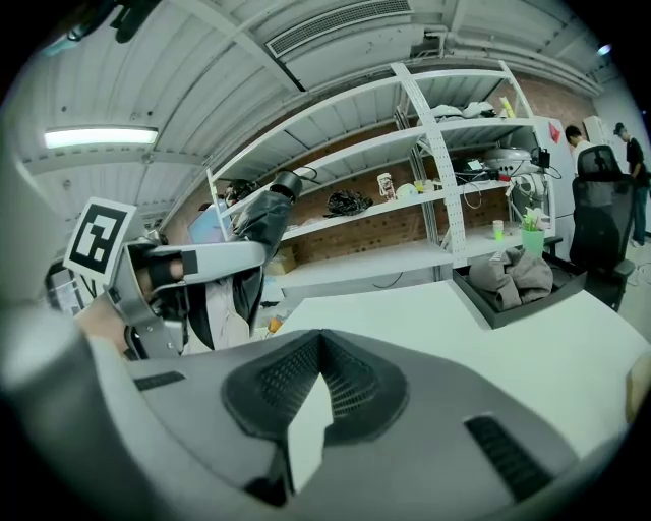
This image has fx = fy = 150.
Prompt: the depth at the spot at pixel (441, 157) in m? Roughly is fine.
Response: approximately 0.7 meters

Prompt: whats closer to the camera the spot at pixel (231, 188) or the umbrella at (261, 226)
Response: the umbrella at (261, 226)

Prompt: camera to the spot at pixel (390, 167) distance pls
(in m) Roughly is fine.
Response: approximately 1.3 meters

